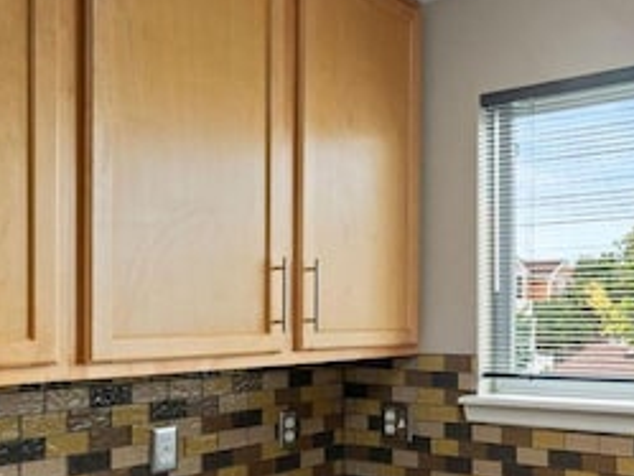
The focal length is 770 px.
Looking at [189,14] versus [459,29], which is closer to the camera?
[189,14]

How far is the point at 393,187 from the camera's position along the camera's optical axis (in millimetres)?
2174

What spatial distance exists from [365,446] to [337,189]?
838 millimetres

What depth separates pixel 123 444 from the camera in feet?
6.25

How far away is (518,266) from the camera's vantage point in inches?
82.7

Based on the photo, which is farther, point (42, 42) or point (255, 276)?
point (255, 276)

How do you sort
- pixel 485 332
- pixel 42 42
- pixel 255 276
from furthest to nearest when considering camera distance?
pixel 485 332 > pixel 255 276 > pixel 42 42

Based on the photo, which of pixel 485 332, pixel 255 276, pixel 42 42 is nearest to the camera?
pixel 42 42

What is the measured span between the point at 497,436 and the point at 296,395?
62 centimetres

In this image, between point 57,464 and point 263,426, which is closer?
point 57,464

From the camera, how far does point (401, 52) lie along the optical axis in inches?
88.3

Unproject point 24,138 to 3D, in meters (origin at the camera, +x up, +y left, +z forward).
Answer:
(0.15, 0.46, 1.46)

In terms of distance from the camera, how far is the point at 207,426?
2.07 m

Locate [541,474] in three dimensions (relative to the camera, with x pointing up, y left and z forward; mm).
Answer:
(-626, -588, 1911)

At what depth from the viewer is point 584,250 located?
77.1 inches

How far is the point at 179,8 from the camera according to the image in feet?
5.59

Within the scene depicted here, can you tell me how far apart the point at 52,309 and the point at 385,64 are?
1.13 metres

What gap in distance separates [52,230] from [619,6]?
1405mm

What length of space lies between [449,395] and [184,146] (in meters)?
0.99

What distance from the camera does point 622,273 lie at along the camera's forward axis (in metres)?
1.88

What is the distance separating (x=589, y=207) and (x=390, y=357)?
73 cm

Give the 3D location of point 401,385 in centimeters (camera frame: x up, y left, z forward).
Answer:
(-44, -25, 227)

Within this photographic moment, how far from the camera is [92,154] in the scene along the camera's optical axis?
1.53 meters
